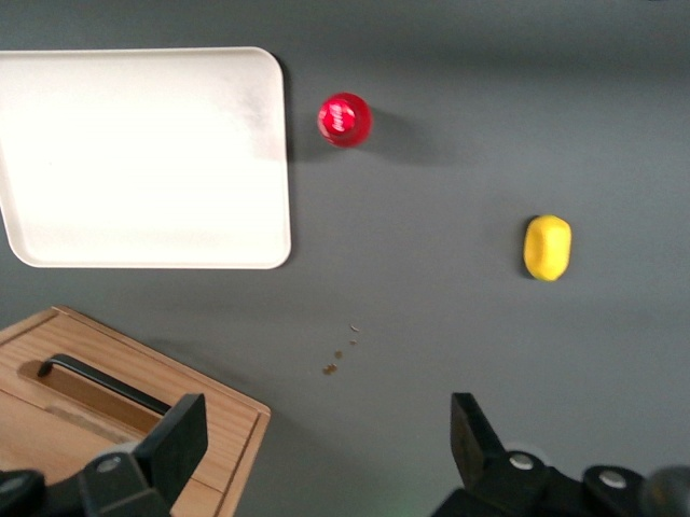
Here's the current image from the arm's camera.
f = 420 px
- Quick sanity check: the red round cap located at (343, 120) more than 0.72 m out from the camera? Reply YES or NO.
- NO
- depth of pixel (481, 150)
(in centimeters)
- 49.4 cm
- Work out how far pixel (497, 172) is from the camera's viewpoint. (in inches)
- 19.7 in
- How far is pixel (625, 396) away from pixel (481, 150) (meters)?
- 0.410 m
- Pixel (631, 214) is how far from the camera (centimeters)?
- 51.0 cm
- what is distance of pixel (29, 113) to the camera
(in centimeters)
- 50.0 cm
